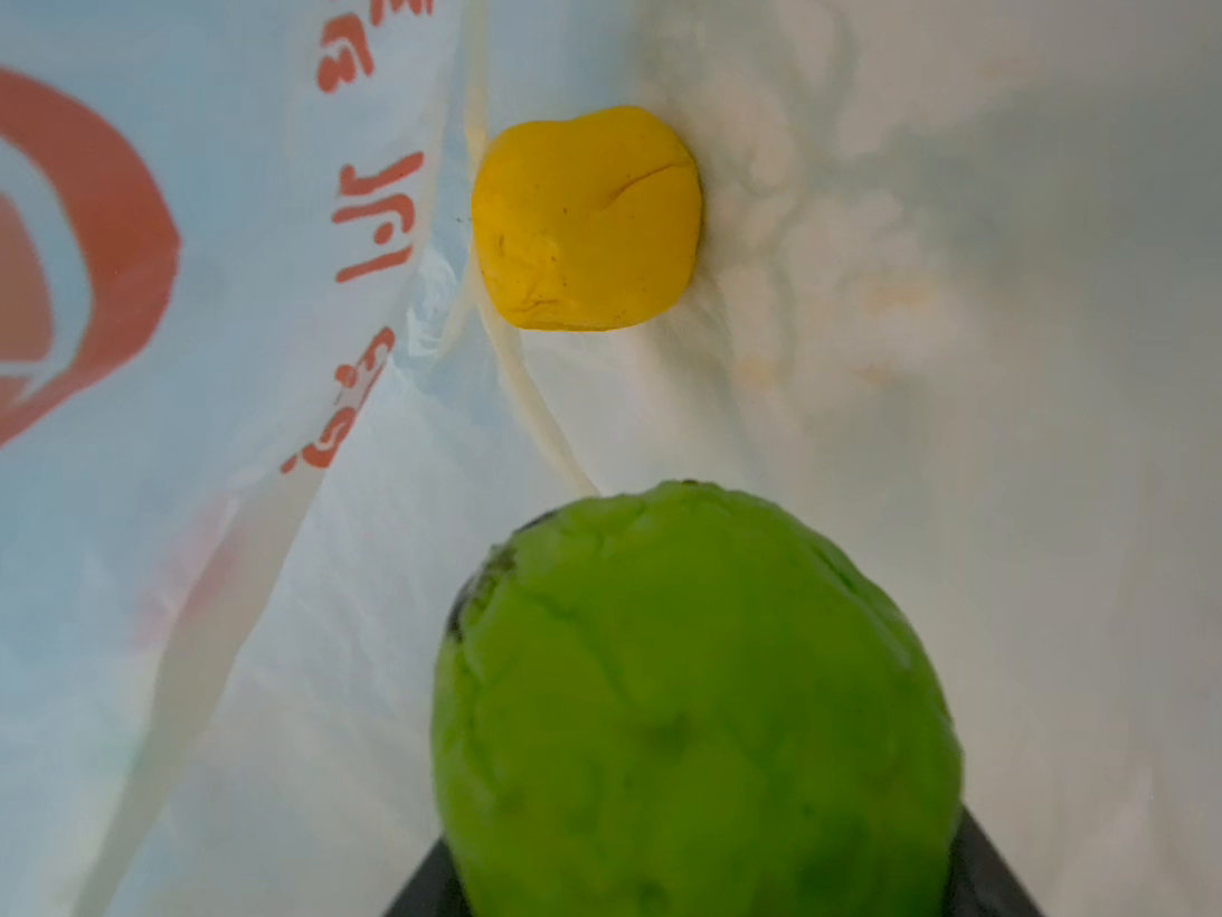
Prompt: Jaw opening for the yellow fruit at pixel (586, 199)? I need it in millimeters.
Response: 78 mm

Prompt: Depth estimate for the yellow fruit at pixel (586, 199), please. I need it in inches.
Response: 9.4 in

